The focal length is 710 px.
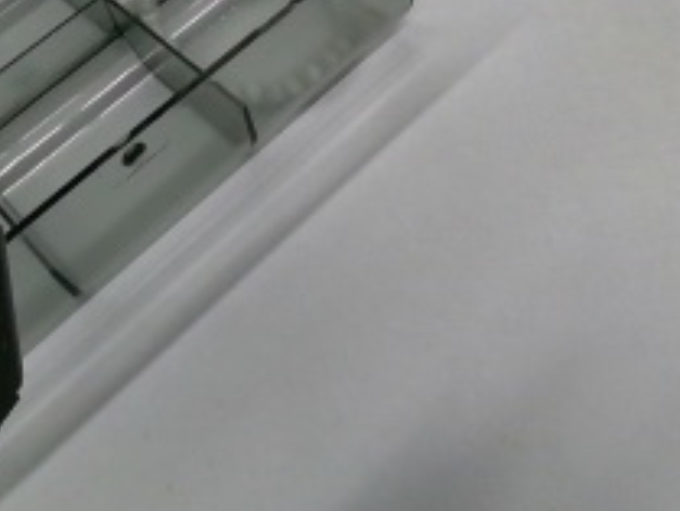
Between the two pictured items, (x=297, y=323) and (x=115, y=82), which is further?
(x=115, y=82)

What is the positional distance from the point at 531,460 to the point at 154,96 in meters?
0.141

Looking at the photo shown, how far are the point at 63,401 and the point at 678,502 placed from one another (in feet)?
0.455

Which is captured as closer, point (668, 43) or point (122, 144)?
point (122, 144)

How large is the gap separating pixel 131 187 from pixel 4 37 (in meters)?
0.104

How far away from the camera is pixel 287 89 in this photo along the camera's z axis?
181mm

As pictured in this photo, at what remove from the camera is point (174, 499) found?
0.157 meters

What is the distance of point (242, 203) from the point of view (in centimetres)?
18.8

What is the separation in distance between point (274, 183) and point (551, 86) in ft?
0.264

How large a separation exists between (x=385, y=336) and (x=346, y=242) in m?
0.027

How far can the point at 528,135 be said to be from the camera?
18.9 cm

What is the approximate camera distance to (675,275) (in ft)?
0.557

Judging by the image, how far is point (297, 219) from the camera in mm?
184

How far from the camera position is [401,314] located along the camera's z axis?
17.1 centimetres

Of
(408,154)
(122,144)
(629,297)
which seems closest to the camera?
(122,144)

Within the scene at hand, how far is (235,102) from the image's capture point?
16.5 centimetres

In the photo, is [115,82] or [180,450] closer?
[180,450]

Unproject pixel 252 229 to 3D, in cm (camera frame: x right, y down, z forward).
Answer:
(-2.3, -0.7, 18.4)

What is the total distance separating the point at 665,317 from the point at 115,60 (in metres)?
0.165

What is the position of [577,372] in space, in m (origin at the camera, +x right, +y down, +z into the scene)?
(0.053, 0.026, 0.162)

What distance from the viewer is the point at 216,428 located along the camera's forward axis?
0.163 meters

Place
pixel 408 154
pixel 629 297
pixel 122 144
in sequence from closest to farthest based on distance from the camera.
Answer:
pixel 122 144, pixel 629 297, pixel 408 154

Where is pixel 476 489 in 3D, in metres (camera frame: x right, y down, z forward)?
(0.029, 0.050, 0.153)
